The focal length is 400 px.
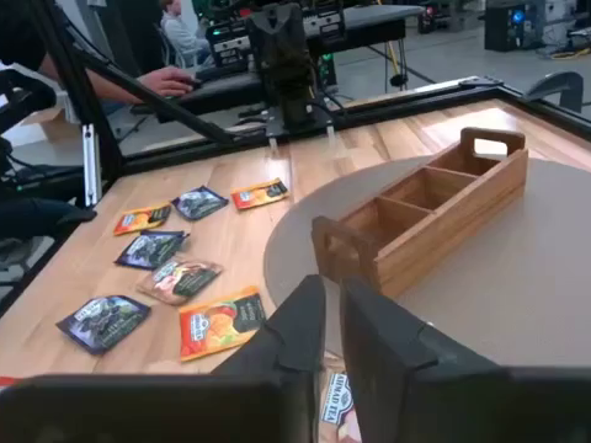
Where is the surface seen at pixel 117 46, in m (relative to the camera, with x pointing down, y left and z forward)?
(-2.083, 2.114, 4.718)

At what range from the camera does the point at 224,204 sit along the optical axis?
56.1 cm

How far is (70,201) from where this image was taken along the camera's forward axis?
2.551 ft

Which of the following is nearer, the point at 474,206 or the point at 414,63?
the point at 474,206

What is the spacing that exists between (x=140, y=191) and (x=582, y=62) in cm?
447.5

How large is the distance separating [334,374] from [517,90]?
629mm

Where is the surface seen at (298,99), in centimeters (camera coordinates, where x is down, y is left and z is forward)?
(-21.9, -0.5, 71.6)

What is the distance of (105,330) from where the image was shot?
372mm

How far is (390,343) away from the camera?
7.1cm

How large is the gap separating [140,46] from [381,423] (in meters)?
5.671

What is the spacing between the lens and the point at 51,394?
0.112 feet

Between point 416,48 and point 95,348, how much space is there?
5713 millimetres

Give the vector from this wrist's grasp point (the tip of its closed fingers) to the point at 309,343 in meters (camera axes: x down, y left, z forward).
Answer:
(0.002, 0.008, -0.041)

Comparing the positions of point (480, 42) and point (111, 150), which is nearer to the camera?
point (111, 150)

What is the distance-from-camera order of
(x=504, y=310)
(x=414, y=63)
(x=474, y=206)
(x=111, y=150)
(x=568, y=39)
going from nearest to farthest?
1. (x=504, y=310)
2. (x=474, y=206)
3. (x=111, y=150)
4. (x=568, y=39)
5. (x=414, y=63)

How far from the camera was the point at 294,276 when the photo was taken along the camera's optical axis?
15.41 inches

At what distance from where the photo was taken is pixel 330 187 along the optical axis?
542 mm

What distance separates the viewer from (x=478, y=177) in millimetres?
389

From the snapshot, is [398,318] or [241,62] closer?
[398,318]

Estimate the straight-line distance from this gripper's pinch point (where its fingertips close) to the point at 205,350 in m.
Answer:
0.249

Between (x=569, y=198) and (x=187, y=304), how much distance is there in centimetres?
40.3

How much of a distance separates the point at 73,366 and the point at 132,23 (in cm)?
540.3

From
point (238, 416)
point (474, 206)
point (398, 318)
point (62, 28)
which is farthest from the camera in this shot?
point (62, 28)

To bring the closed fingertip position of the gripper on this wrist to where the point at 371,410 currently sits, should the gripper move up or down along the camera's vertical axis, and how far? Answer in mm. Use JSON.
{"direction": "down", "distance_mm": 21}

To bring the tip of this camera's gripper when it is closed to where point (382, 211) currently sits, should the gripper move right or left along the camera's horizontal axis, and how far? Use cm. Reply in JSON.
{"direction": "right", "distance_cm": 7.5}

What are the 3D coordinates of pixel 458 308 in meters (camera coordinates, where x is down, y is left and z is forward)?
(0.069, -0.129, 0.313)

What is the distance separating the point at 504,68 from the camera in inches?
159.36
